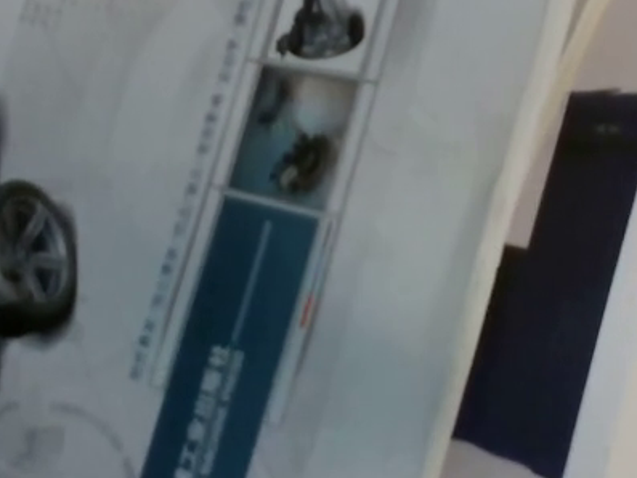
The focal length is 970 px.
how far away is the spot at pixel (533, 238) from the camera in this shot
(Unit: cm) 22.1 centimeters
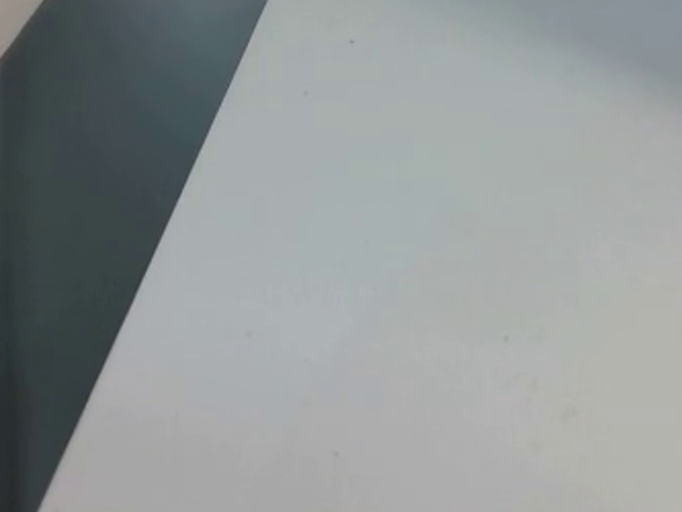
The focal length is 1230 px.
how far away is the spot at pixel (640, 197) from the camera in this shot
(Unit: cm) 41.0 centimeters
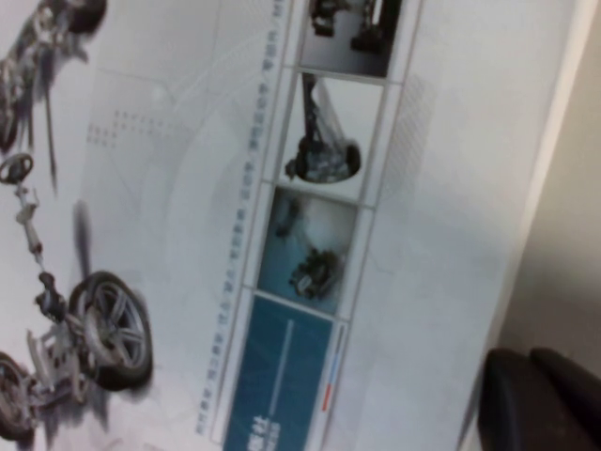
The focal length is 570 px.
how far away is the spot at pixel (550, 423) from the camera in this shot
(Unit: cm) 8.6 centimeters
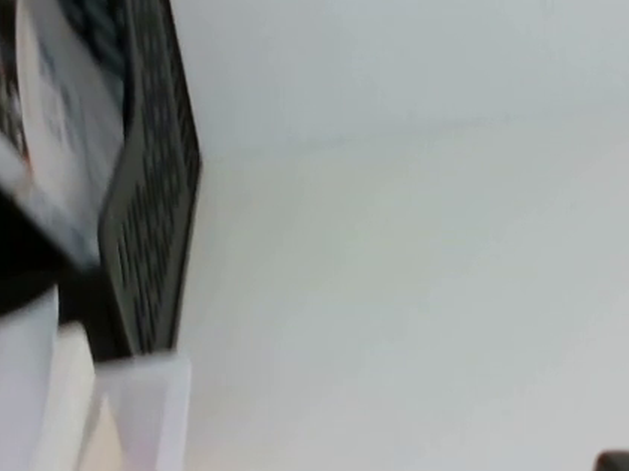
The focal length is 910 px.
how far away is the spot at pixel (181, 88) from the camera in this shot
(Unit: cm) 57.5 centimeters
